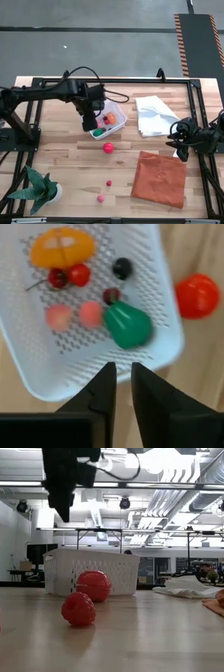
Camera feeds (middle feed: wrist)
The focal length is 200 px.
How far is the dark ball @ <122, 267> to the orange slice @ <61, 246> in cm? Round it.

7 cm

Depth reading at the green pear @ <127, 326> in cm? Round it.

22 cm

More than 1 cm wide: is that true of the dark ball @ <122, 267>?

yes

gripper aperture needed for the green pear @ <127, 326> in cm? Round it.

6 cm

